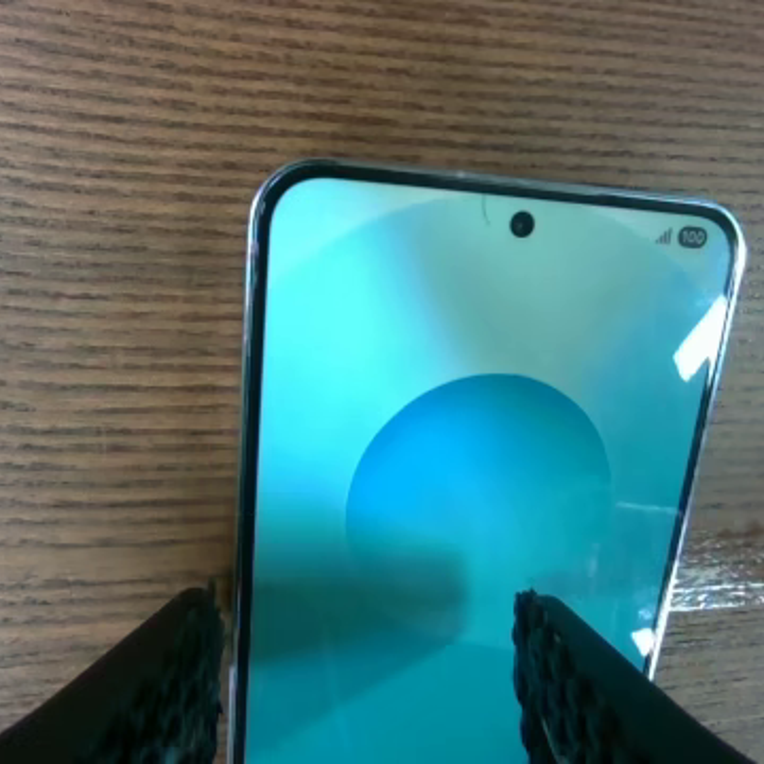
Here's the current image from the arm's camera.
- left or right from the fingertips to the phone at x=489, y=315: right
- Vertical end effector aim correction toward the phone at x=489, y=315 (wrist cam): up
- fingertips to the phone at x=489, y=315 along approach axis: 0.8 inches
